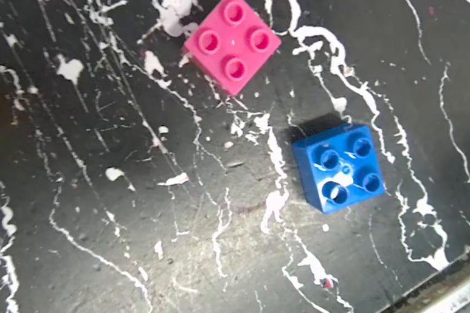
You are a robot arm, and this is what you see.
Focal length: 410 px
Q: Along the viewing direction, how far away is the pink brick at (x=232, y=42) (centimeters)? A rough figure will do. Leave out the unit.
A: 18
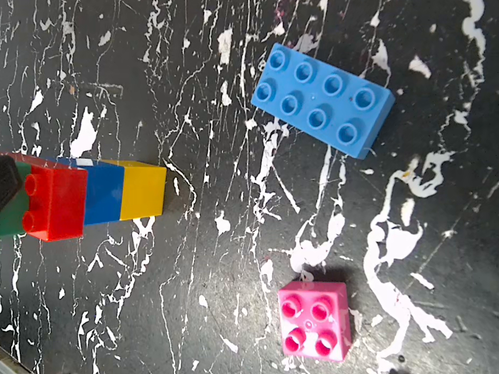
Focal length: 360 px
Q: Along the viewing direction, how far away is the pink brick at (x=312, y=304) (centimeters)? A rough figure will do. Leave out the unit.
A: 18
